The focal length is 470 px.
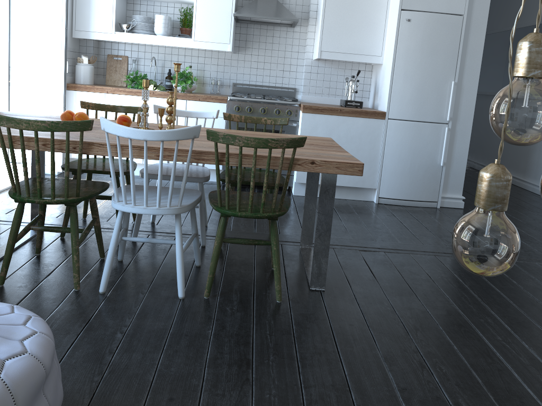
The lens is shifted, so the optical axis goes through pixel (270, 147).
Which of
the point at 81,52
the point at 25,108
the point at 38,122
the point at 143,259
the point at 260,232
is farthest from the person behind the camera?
the point at 25,108

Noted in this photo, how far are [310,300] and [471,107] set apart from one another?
2.93 meters

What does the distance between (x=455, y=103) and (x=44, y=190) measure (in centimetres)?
362

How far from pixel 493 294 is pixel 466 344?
67 centimetres

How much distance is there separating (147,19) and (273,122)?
7.42ft

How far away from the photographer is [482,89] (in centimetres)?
717

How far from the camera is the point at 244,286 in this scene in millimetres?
2428

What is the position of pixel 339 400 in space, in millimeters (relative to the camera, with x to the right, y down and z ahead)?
(236, 872, 1605)

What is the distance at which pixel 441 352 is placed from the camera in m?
1.95

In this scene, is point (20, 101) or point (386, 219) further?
point (20, 101)

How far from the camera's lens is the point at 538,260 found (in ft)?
10.6

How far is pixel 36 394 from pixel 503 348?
1847mm

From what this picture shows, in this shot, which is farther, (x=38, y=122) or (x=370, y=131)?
(x=370, y=131)

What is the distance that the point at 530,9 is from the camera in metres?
6.10

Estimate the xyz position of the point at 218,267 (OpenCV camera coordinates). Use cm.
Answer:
(-30, 68, 264)

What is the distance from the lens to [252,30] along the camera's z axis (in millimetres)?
5021

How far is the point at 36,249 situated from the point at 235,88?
292 centimetres

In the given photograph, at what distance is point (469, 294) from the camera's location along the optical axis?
2562 millimetres

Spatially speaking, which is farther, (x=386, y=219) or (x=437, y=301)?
(x=386, y=219)

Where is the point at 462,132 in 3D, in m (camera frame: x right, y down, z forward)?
(1.83, -0.14, 4.46)

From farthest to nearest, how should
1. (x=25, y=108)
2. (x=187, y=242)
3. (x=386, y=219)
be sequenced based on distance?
(x=25, y=108) > (x=386, y=219) > (x=187, y=242)

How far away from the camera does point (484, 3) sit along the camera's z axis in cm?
429

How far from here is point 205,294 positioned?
2255 millimetres
